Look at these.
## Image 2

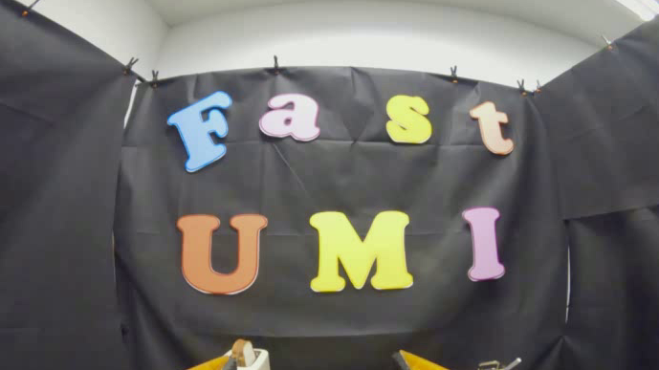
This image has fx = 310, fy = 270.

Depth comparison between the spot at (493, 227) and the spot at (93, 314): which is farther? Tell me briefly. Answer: It's the spot at (493, 227).
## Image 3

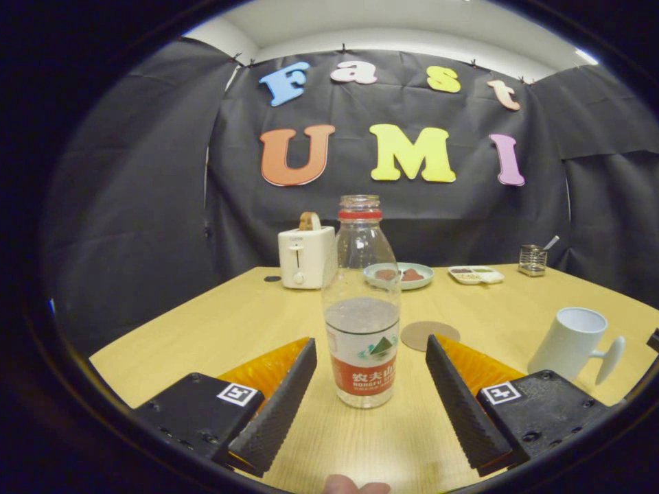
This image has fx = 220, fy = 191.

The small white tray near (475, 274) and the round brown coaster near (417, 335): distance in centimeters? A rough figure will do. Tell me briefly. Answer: My estimate is 35 cm.
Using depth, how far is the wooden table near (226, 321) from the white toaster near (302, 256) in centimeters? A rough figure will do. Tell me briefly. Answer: I'd say 25 cm.
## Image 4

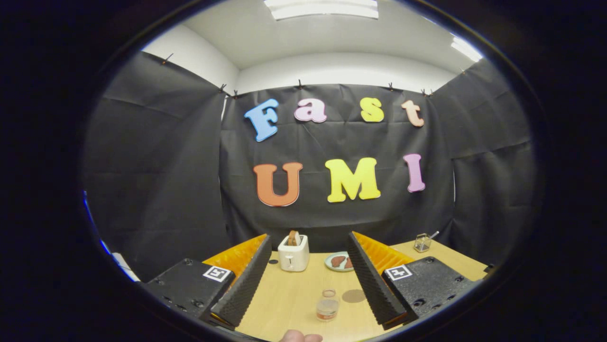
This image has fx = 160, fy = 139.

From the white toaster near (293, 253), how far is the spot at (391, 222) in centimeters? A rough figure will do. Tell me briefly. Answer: Best guess: 68 cm.
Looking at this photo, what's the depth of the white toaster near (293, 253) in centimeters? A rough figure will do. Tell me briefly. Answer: The camera is 61 cm from the white toaster near (293, 253).
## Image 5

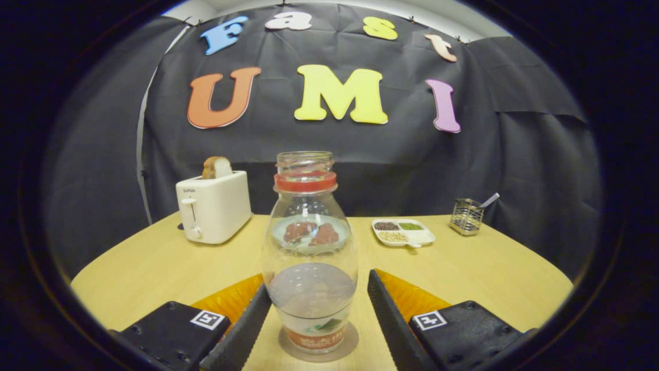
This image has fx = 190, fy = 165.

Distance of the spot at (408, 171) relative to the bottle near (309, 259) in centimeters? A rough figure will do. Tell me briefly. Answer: I get 69 cm.
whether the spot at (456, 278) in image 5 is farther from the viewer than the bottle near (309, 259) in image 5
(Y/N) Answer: Y
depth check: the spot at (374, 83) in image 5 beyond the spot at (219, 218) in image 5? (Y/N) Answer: Y
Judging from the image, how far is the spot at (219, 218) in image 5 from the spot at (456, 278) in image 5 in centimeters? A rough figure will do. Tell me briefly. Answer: Looks like 49 cm.
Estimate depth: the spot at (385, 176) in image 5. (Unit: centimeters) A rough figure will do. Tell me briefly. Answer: 69 cm.
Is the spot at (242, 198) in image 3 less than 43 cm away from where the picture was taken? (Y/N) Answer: N
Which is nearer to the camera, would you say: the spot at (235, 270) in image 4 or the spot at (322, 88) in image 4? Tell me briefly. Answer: The closer one is the spot at (235, 270) in image 4.
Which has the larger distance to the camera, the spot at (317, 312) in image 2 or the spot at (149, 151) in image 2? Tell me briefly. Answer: The spot at (149, 151) in image 2, it's more distant.
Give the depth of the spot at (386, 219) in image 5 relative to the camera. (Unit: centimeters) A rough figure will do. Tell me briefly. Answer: Somewhere near 53 cm.
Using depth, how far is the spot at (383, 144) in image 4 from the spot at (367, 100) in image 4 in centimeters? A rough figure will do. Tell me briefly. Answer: 44 cm
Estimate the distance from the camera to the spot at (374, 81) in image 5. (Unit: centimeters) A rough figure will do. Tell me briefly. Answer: 66 cm, roughly.
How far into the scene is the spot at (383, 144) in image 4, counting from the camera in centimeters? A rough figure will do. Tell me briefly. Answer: Its depth is about 99 cm.
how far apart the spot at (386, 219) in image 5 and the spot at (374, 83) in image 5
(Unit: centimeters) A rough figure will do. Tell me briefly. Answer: Best guess: 60 cm.
